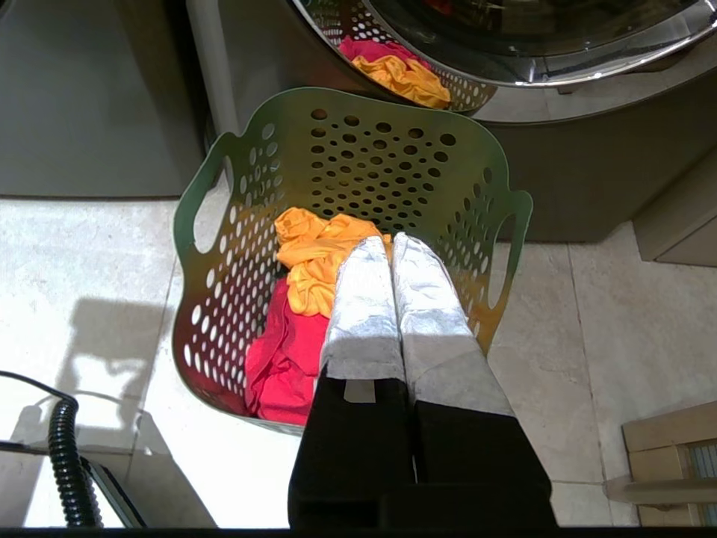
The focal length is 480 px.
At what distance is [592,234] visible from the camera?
2.678ft

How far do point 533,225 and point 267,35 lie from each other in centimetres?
50.3

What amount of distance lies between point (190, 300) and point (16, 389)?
414 millimetres

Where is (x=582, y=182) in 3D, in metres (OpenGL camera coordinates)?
(0.312, 0.121, -0.680)

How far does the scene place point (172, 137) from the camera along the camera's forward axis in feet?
2.238

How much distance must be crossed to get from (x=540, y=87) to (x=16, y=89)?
2.013ft

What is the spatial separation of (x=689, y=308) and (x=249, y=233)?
2.457 feet

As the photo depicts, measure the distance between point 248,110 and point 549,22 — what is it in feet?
1.143

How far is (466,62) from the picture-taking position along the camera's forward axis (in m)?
0.495

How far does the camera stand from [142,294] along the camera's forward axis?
740 mm

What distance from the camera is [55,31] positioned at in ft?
1.681

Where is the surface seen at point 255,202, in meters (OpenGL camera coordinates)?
(-0.125, 0.081, -0.576)

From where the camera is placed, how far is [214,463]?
25.40 inches

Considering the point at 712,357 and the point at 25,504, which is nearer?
the point at 25,504

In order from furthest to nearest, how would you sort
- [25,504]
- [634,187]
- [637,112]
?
[634,187], [637,112], [25,504]

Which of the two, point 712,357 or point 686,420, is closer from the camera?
point 686,420

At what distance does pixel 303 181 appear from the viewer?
67.5 cm

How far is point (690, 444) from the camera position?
23.70 inches

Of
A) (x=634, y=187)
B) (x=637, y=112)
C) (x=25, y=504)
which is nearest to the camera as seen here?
(x=25, y=504)

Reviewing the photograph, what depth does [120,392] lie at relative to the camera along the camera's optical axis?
2.210 ft

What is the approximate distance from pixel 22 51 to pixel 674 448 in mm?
920

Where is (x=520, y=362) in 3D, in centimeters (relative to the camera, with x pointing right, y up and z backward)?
(25.0, -14.4, -75.8)
